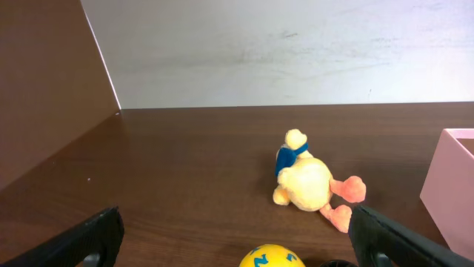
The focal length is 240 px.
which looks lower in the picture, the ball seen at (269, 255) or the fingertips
the ball seen at (269, 255)

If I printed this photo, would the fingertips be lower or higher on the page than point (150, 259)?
higher

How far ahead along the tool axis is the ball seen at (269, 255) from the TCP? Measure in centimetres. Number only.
7

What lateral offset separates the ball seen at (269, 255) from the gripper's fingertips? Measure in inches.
right: 1

